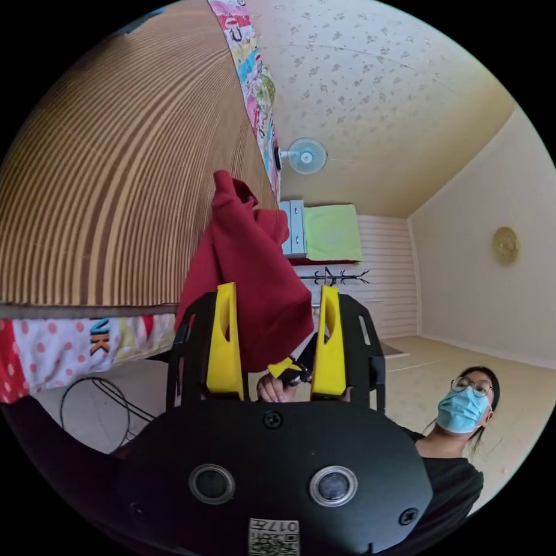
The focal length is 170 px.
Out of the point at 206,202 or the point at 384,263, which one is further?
the point at 384,263

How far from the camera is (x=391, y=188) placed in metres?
2.16

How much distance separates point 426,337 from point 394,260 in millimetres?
1638

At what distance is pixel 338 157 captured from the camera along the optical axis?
1.75 meters

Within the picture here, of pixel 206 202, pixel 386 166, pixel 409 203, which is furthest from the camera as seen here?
pixel 409 203

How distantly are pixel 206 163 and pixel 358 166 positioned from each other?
2367 mm

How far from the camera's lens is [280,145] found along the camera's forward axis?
1621 mm

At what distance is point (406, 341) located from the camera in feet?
7.73

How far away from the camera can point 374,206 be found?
8.946ft

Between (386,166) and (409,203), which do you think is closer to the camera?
(386,166)

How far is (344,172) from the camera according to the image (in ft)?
6.64

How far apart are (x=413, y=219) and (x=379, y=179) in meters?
1.43

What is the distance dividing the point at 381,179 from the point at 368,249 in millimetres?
1320

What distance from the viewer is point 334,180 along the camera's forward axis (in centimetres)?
220.4

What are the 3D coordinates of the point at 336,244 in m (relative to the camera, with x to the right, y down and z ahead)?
(0.964, -0.566, 2.682)

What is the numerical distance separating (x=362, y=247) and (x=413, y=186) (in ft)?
4.72

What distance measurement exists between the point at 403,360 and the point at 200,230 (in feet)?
8.28

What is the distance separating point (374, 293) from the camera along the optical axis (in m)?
2.81

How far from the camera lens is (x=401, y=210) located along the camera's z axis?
8.770 feet

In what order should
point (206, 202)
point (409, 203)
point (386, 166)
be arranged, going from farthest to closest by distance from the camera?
point (409, 203) → point (386, 166) → point (206, 202)

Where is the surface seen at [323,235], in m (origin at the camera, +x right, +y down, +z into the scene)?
(0.750, -0.718, 2.720)

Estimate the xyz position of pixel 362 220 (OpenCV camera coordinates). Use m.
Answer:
(1.648, -1.143, 2.997)
